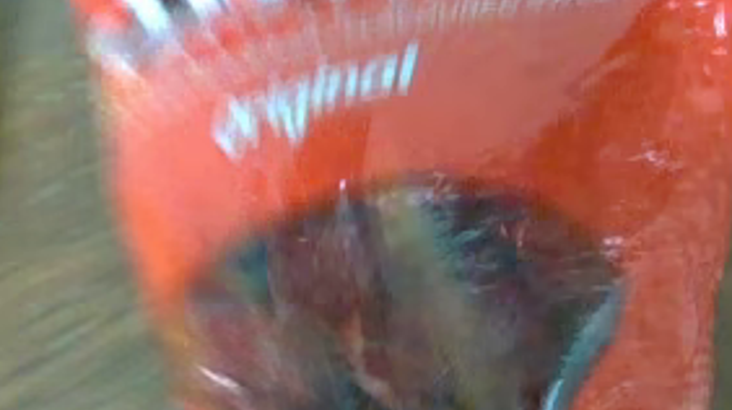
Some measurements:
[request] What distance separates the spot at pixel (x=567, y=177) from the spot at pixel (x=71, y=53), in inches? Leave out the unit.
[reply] 4.1
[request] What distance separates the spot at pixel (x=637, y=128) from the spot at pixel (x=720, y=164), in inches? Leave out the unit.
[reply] 0.6
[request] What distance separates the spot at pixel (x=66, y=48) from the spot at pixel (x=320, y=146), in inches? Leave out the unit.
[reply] 2.6
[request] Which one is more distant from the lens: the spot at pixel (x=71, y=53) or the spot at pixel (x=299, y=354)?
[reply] spot at pixel (x=71, y=53)
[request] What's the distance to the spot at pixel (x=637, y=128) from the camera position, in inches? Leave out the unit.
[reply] 5.5
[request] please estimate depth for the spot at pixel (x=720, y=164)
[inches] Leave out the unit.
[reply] 5.4
